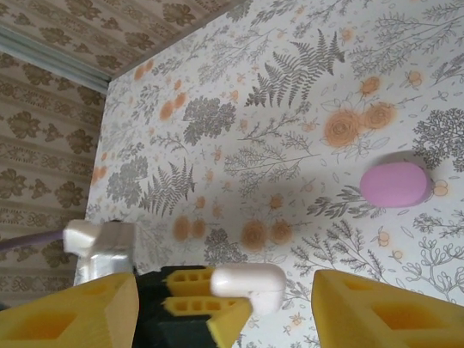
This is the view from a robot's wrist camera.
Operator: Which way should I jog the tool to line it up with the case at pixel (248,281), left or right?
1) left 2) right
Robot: 2
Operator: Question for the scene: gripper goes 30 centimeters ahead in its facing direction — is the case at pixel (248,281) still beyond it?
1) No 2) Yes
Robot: 1
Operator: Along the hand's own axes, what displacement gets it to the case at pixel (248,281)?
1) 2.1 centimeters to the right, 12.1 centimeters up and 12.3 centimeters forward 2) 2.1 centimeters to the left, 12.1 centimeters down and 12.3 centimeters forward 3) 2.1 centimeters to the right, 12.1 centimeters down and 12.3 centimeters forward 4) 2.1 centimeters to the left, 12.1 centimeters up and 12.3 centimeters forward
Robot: 3
